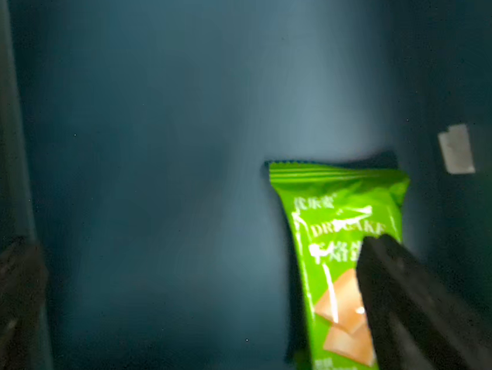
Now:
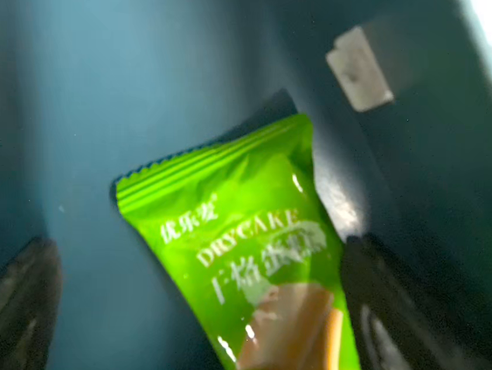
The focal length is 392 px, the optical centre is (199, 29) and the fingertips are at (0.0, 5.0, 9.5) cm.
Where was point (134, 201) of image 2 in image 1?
[279, 177]
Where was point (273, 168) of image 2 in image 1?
[377, 194]
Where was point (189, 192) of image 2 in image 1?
[317, 186]
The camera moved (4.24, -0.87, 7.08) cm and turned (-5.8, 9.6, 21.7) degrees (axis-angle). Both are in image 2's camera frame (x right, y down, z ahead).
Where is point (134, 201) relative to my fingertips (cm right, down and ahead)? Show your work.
Match in image 1: (279, 177)
Lens distortion: small
With the camera's turn undone = (279, 177) rotated by (5.8, -9.6, -21.7) degrees = (251, 105)
Disparity in x = 251 - 134 = 117 px
Pixels from centre = 251 - 199 = 52 px
Depth = (focal length * move right - pixels from centre * move ahead) / disparity = (392 * 4.24 - 52 * 7.08) / 117 = (1662.08 - 368.16) / 117 = 1293.92 / 117 = 11.1 cm
Right of the camera: about -1.8 cm
Down from the camera: about 4.5 cm
From the fingertips = (right, down, depth) - fingertips = (-1.8, 4.5, 11.1) - (0.0, 5.0, 9.5) = (-1.8, -0.5, 1.6) cm
Between the fingers? no
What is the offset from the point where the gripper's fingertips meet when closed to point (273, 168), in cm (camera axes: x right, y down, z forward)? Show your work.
Match in image 1: (377, 194)
Lens distortion: small, but non-square pixels can throw off triangulation
Depth by eye: about 10.6 cm
Right of the camera: about 2.0 cm
Down from the camera: about 3.5 cm
From the fingertips = (right, down, depth) - fingertips = (2.0, 3.5, 10.6) - (0.0, 5.0, 9.5) = (2.0, -1.5, 1.1) cm
Between the fingers? no
